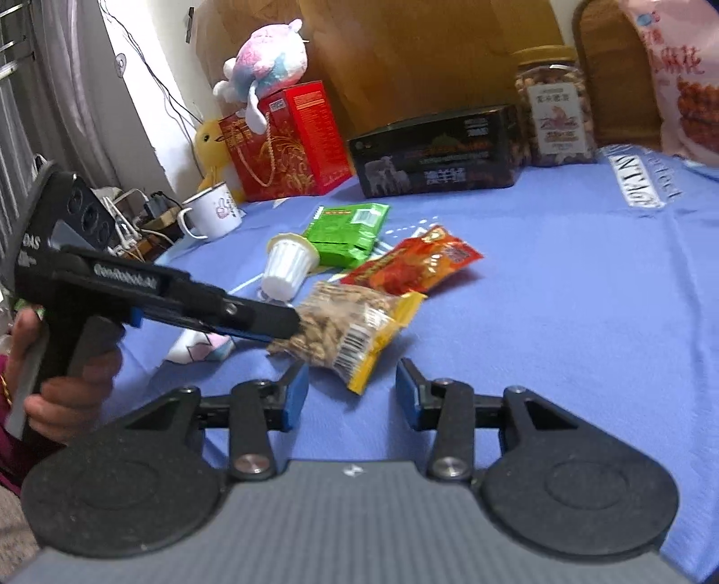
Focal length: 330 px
**Question:** What distance separates the peanut packet @ x=350, y=332 from the camera (centimeters)? Number only.
**Answer:** 15.8

**Question:** Estimate how far from the lens the red gift box @ x=288, y=144 is. I need it in centimeters. Number only.
**Answer:** 51.2

**Question:** Is point x=257, y=194 set back farther from the camera than point x=564, y=463? Return a boolean.
**Answer:** true

**Question:** I'd like the distance from the camera to point x=259, y=157. I need it in centimeters. Number only.
**Answer:** 55.8

**Question:** Estimate depth: point x=413, y=70. I need it in centimeters. Number only.
**Answer:** 44.6

**Question:** Any idea how far the peanut packet @ x=350, y=332 is from point x=413, y=70 (centimeters)? Number only.
**Answer:** 48.0

